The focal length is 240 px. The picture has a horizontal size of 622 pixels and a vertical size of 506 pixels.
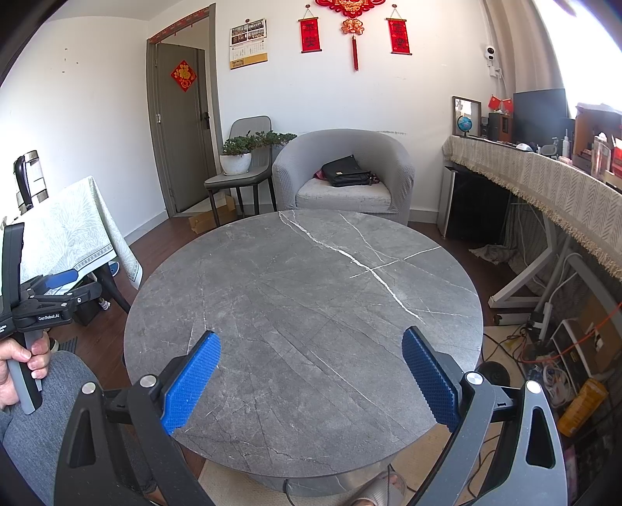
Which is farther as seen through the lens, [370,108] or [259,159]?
[259,159]

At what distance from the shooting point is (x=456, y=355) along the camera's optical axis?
0.184 m

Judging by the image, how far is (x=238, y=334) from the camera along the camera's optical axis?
9.12 inches

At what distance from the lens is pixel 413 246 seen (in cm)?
36.5

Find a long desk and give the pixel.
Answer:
(544, 183)

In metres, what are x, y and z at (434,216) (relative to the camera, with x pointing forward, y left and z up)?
(1.628, -0.951, 0.350)

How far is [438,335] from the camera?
0.683ft

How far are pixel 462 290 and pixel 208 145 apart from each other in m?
3.092

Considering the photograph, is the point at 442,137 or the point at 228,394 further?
the point at 442,137

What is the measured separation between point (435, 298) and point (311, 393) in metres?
0.181

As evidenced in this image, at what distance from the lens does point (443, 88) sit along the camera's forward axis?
44.19 inches

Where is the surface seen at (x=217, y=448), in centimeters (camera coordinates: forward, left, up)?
(12.8, 6.9, -13.9)

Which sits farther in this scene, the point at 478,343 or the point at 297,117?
the point at 297,117

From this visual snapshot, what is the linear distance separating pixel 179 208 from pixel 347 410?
2729 millimetres

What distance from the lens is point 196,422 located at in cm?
14.5

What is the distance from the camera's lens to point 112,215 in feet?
5.096

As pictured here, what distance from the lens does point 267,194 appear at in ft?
6.151

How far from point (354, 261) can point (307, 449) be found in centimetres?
25.4
